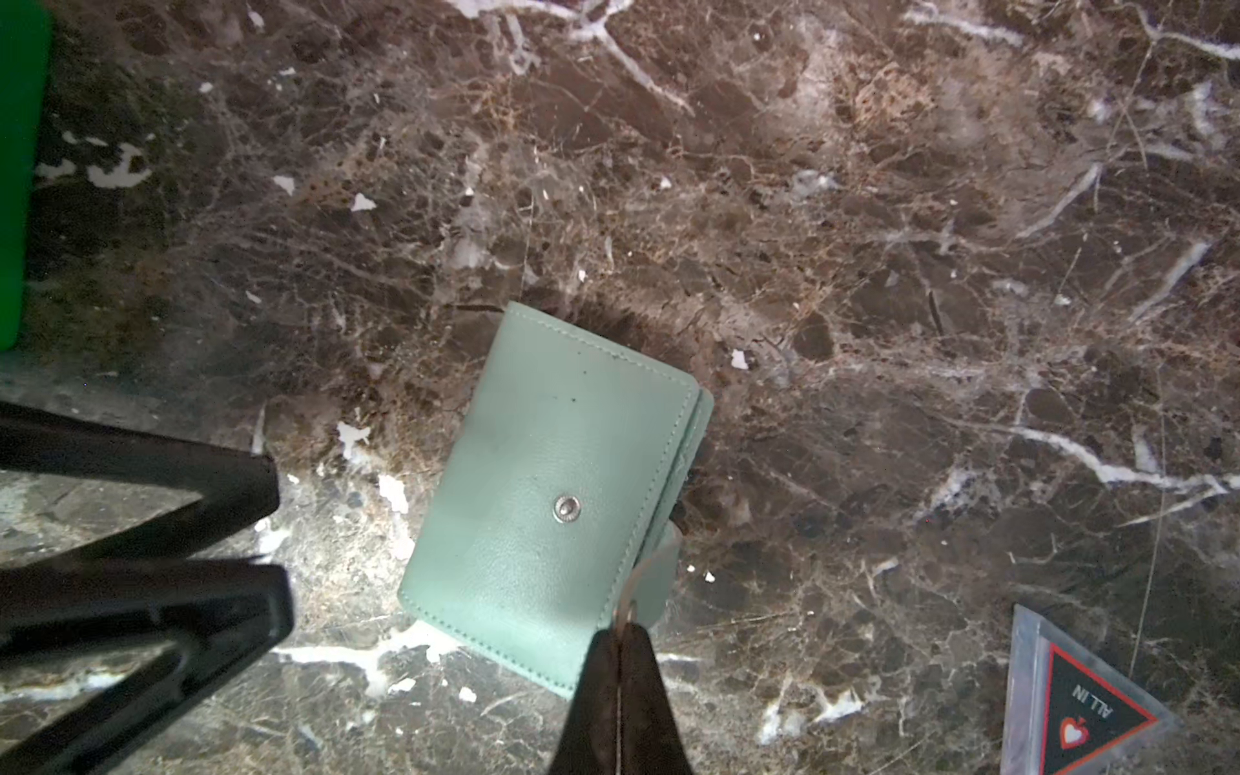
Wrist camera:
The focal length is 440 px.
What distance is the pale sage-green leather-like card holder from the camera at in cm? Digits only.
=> 14.0
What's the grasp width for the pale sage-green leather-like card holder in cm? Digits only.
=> 8.1
